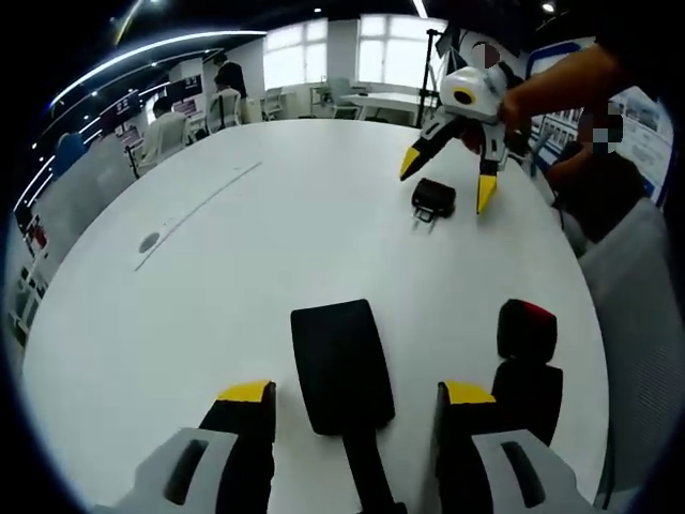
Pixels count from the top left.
Seen from the camera, which is farther off, point (227, 406) or point (168, 313)? Return JSON.
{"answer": "point (168, 313)"}

Need depth of point (409, 296) from the camera. Give it in mm. Return JSON.
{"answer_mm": 178}

State how much farther from the camera point (215, 162) is than point (459, 296). Give it in mm. Return JSON.
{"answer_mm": 229}

How far from the camera would you say point (279, 92) is, in mm? Return JSON.
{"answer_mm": 2975}

depth from camera for point (441, 116)
Give it in mm. Return JSON.
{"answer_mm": 237}

